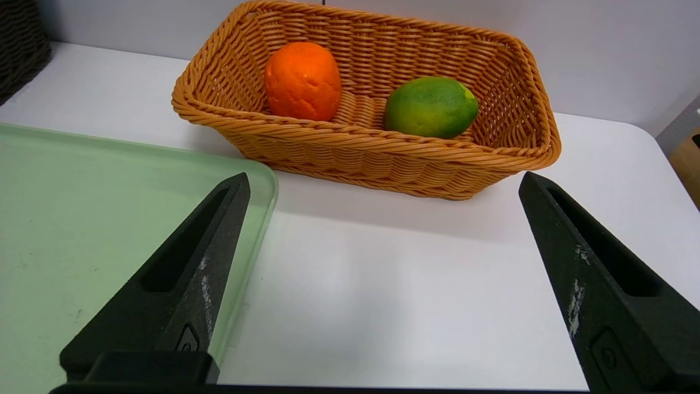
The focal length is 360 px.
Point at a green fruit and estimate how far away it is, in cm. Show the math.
Position in the image: (431, 110)
Endpoints: (387, 102), (477, 111)
Apparent span = √((477 - 387)² + (111 - 102)²) = 90 px
Actual span ≈ 8.2 cm
Distance from the camera = focal length × actual span / apparent span = 360 × 8.2 / 90 = 32.8 cm
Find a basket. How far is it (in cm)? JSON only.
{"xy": [390, 50], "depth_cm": 38.2}
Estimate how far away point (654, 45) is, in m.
0.37
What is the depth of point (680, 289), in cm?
30.2
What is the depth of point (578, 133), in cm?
43.3
